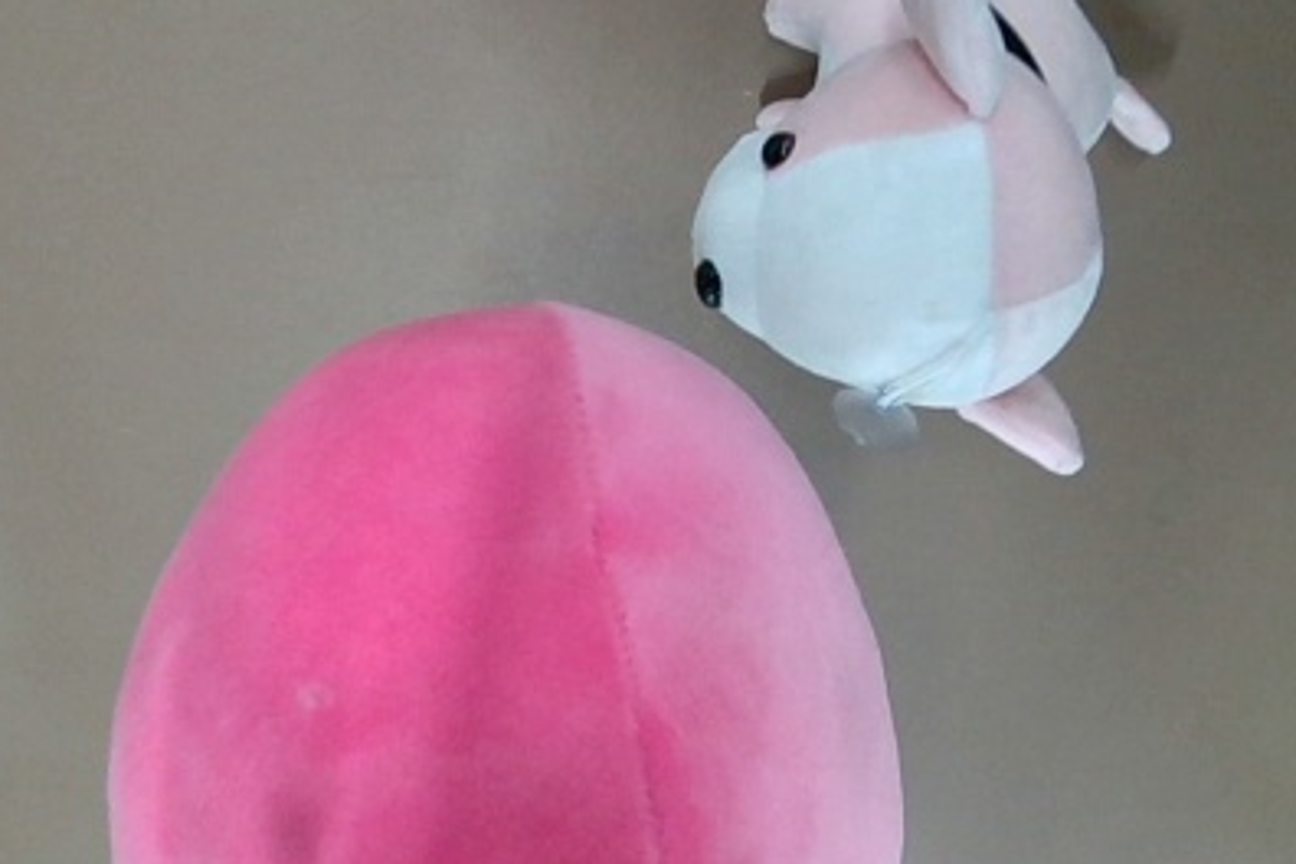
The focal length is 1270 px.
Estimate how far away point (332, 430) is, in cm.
19.8
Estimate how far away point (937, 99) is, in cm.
33.4
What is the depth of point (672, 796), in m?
0.165
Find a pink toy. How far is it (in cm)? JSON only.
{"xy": [512, 770], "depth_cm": 16.5}
